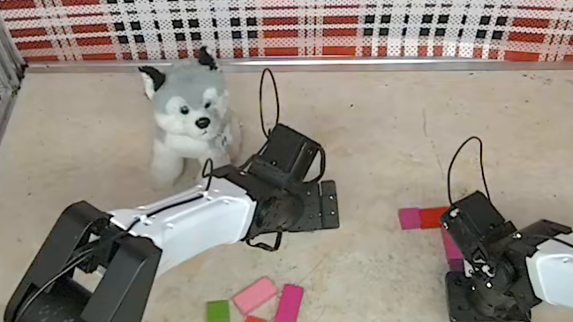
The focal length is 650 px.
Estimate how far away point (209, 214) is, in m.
0.630
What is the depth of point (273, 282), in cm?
94.8
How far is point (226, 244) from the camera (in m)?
0.678
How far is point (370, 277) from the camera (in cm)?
96.4
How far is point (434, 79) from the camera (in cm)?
122.7
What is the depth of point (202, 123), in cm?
94.3
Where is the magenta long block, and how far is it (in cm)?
(290, 304), 93.4 cm
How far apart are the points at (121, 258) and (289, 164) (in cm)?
29.7
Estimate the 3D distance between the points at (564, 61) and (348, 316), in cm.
70.3
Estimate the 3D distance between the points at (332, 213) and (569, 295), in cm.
35.0
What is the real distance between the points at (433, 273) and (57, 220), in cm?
60.6
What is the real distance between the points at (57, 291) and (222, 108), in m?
0.483
